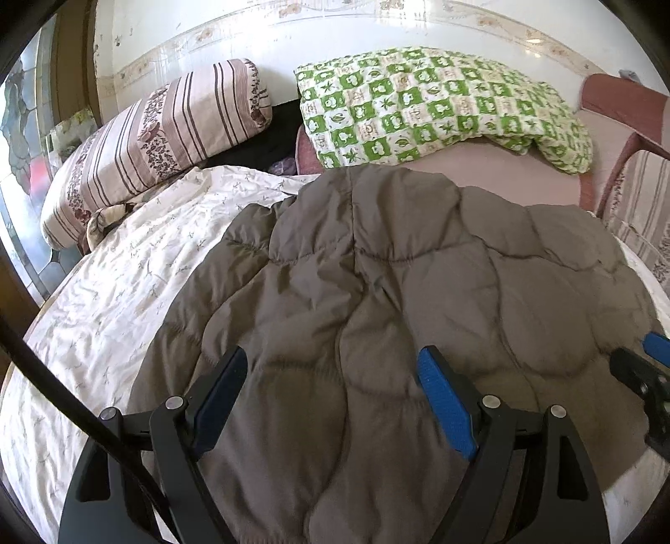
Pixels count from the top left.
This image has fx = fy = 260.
### Between the quilted jacket at <377, 293> and the green checked pillow at <440, 101>, how much farther out is the latter?
193 mm

### Please compare point <386, 499> and point <499, 445> and say which is nearer to the camera.
point <499, 445>

### What distance is point <310, 202> from the camera at?
208 mm

### Give the depth of point <508, 290> relative to the camera.
139 mm

### Please tell me the depth of point <251, 440> as seen from the camera.
104 mm

### What is the distance between the camera and point <387, 172>?
201 mm

### I'd like to know the distance between point <310, 202> and point <499, 445>.
204 mm

### how far away is point <199, 329> from the camera in this shot
155 mm

